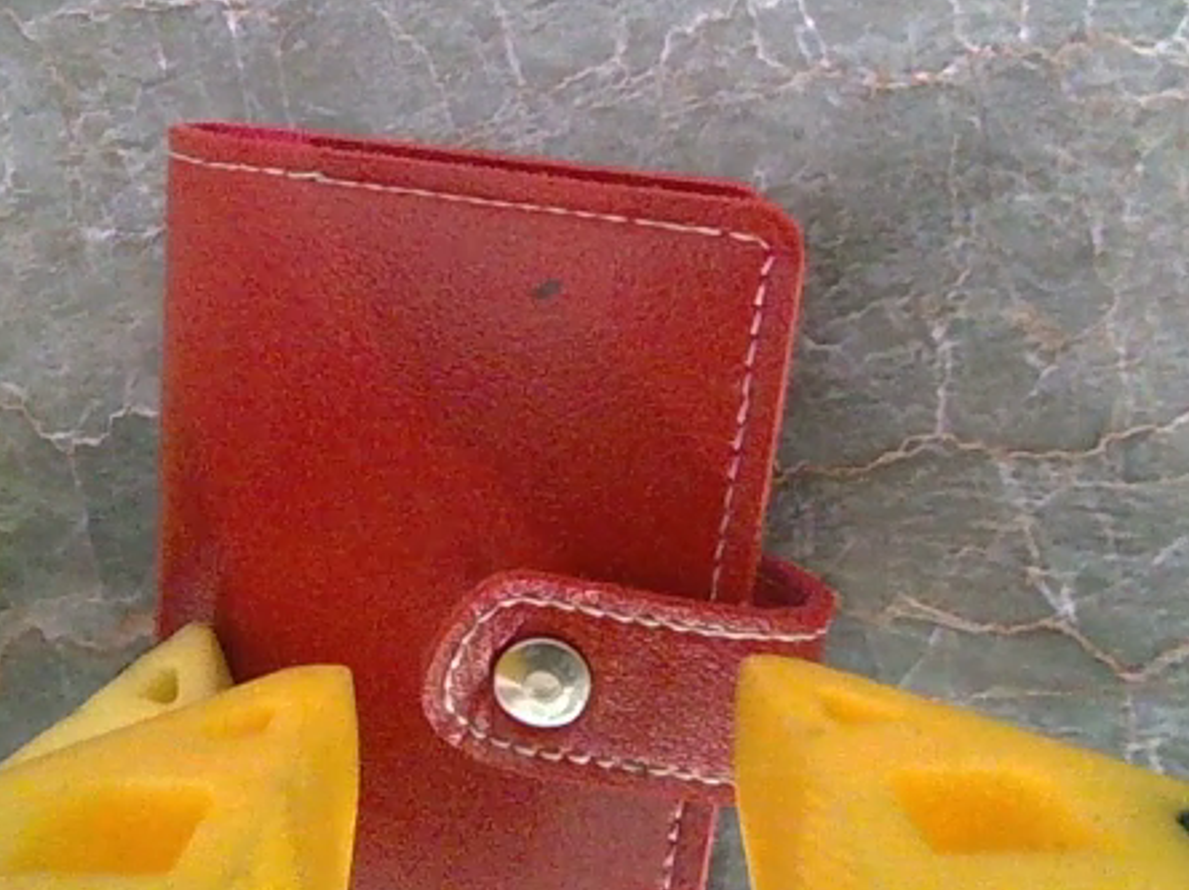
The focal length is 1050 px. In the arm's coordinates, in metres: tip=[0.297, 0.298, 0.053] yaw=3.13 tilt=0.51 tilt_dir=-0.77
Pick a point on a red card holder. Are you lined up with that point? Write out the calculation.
Red card holder: pixel (476, 386)
Spot straight below the gripper: (574, 665)
Gap right in the picture ≈ -0.013 m
Gap up in the picture ≈ 0.025 m
Picture right, in the arm's axes = (cos(yaw), sin(yaw)) = (cos(3.13), sin(3.13)) = (-1.000, 0.012)
Picture up, in the arm's axes = (-sin(yaw), cos(yaw)) = (-0.012, -1.000)
Move = gap right × picture right + gap up × picture up = -0.013 × (-1.000, 0.012) + 0.025 × (-0.012, -1.000) = (0.013, -0.025) m
New position = tip + move = (0.297, 0.298) + (0.013, -0.025) = (0.310, 0.273) m
Length of the move = √(0.013² + (-0.025)²) = 0.028 m
Lined up (within 0.02 m)? 0.028 ≥ 0.02, so no
